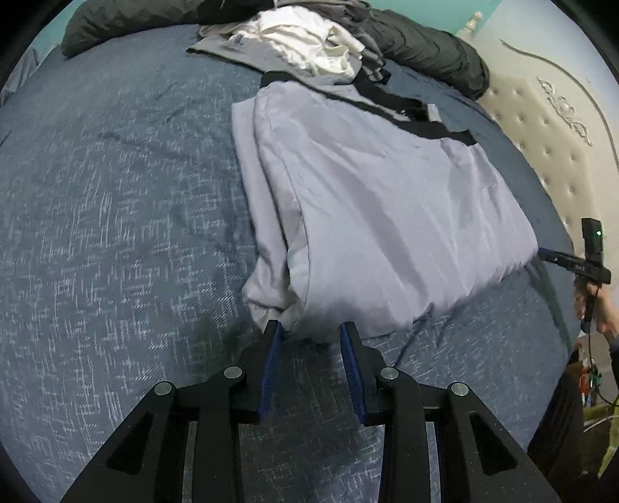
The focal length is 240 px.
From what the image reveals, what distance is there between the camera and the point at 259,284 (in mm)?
147

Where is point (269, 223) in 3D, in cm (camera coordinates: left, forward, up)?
(2.5, 15.2, 2.4)

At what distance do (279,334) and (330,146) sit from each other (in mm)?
152

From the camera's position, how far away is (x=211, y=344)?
13.5 centimetres

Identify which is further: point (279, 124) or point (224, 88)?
point (224, 88)

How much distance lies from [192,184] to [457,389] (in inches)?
8.23

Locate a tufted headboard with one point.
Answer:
(560, 135)

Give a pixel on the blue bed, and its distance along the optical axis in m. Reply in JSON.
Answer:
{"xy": [115, 231], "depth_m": 0.131}

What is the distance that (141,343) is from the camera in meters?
0.116

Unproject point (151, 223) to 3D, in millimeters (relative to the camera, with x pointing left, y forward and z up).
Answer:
(115, 144, 27)

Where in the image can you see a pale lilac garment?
(387, 201)

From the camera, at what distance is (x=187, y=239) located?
0.151 m

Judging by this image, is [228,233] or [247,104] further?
[247,104]

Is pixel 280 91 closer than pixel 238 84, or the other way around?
pixel 280 91

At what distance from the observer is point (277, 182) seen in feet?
0.466

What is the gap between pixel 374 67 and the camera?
41.1 centimetres

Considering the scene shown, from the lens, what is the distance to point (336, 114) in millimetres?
201

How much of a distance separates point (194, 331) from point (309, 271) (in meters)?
0.085

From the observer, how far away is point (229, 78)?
10.08 inches

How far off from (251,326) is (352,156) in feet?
0.491
